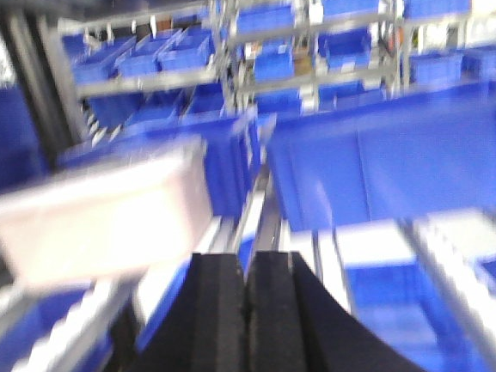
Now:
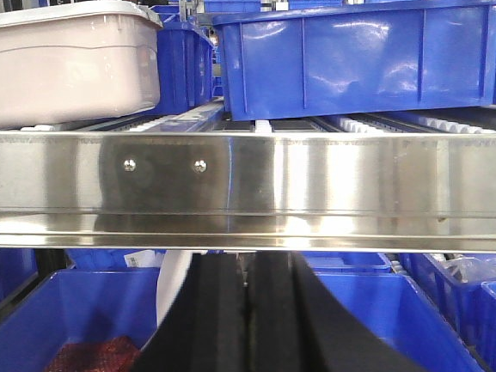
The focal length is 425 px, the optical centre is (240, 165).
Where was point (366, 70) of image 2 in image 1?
[436, 172]
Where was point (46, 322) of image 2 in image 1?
out of view
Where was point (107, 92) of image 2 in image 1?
[162, 248]
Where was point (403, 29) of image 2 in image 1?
[476, 126]
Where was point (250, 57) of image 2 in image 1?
[304, 172]
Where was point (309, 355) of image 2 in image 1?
on the gripper
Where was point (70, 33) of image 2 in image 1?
[118, 200]
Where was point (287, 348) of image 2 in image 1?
on the gripper
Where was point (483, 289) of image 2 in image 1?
out of view
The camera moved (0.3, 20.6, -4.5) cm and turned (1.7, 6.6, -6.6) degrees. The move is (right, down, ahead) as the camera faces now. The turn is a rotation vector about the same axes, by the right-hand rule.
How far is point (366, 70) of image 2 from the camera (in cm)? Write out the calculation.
Same point in image 1: (436, 172)
Lens distortion: small
Without the rotation = (436, 172) rotated by (-1.7, -6.6, 6.6) degrees = (377, 203)
Disparity in y = 203 - 70 = 133 px
Pixels from centre = 203 - 165 = 38 px
Depth = (focal length · move down - pixels from centre · move ahead) / disparity = (425 · 20.6 - 38 · (-4.5)) / 133 = (8755 - (-171)) / 133 = 8926 / 133 = 67.1 cm
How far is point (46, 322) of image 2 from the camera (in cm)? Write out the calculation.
Same point in image 1: out of view, so can't triangulate
Depth ≈ 89.2 cm
